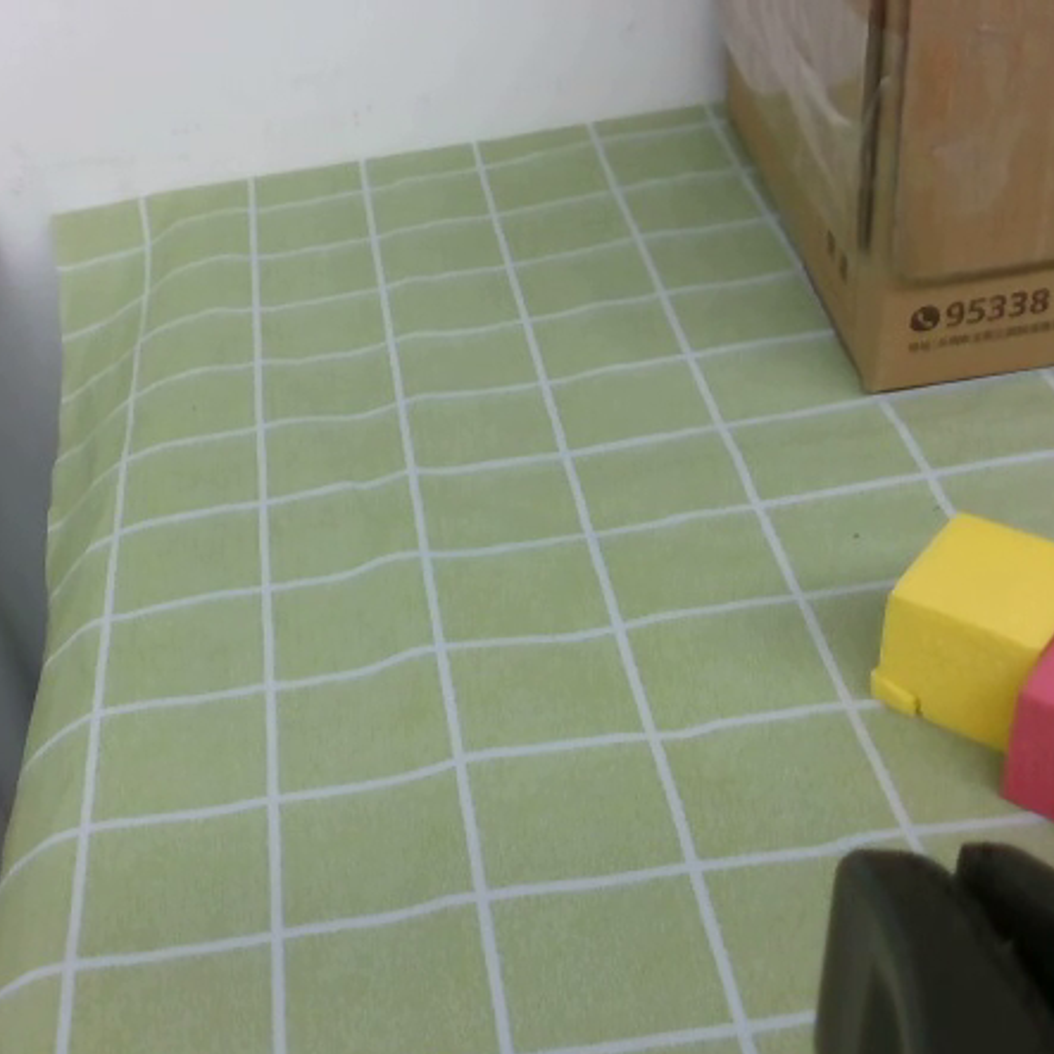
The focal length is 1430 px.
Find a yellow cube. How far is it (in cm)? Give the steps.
Position in the image: (990, 593)
Opposite edges: (922, 714), (1026, 535)
Apparent size = sqrt((1026 - 922)^2 + (714 - 535)^2) = 207 px
Real size ≈ 4.8 cm
Depth = focal length * real size / apparent size = 1430 * 4.8 / 207 = 33.2 cm
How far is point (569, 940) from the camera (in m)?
0.317
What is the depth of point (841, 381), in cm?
45.3
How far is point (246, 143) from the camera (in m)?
0.622
